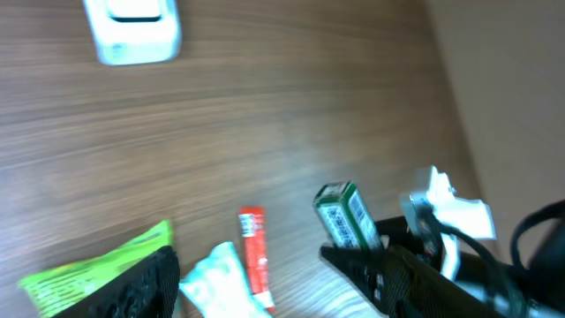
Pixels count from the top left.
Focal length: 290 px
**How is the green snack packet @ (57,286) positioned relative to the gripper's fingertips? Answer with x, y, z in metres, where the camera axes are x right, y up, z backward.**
(-0.229, -0.096, -0.193)

